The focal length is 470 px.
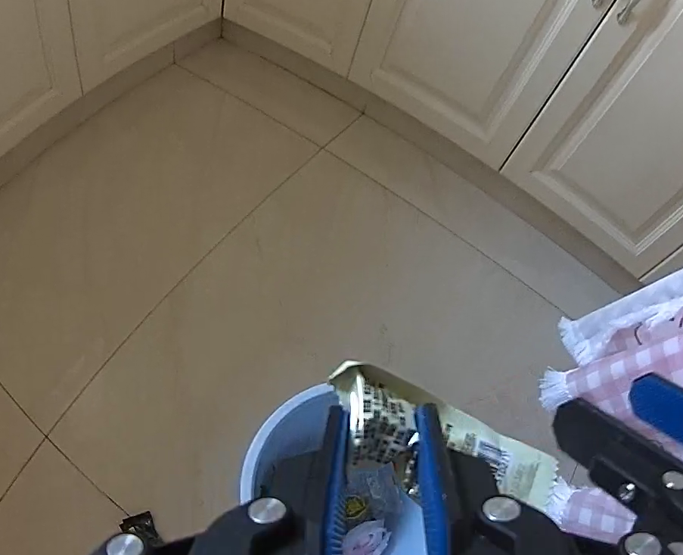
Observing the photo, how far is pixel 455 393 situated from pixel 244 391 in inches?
14.10

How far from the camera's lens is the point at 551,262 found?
0.964 meters

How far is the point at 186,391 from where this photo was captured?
690 millimetres

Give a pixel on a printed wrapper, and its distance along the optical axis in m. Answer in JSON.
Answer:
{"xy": [375, 425], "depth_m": 0.113}

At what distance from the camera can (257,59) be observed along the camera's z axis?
1.108m

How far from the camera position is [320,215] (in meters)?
0.901

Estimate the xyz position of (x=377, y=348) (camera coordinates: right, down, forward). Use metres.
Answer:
(0.062, 0.121, 0.787)

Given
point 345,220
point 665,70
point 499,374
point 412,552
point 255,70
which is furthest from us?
point 255,70

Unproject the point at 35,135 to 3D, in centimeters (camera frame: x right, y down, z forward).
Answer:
(-65.3, -30.5, 79.8)

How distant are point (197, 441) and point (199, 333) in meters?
0.178

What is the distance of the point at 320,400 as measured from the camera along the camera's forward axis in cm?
48.2

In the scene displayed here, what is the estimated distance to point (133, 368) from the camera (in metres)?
0.690

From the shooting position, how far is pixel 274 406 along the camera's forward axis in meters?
0.707

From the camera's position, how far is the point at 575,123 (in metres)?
0.759

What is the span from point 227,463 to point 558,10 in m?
0.904

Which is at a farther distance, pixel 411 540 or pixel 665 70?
pixel 665 70

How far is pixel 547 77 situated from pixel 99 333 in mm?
902

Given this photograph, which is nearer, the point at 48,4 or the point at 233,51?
the point at 48,4
